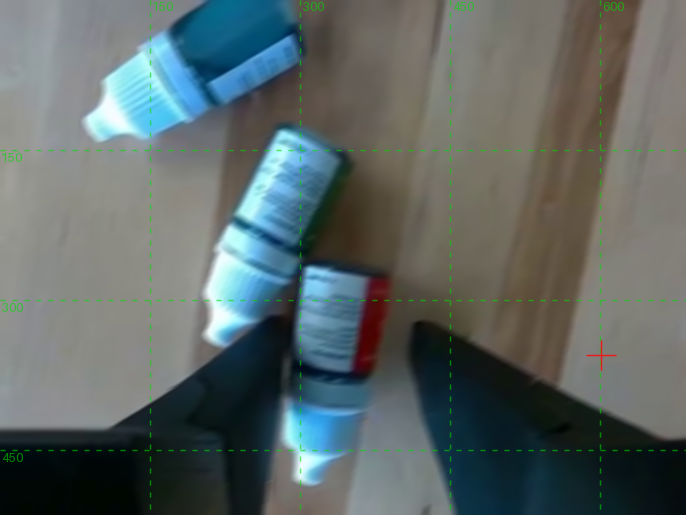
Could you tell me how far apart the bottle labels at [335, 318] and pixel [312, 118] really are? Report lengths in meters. Roughly 0.046 metres in a straight line.
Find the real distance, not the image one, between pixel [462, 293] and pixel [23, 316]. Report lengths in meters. Close to 0.104 metres.
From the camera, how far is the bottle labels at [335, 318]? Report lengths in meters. It's 0.091 metres away.
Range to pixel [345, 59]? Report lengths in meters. 0.105 metres, roughly.
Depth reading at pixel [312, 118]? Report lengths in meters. The camera is 0.106 metres from pixel [312, 118].
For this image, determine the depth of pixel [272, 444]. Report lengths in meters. Its depth is about 0.087 metres.
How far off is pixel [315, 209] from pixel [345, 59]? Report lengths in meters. Best guess: 0.038 metres.
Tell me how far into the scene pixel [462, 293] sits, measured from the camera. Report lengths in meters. Depth: 0.109 metres.
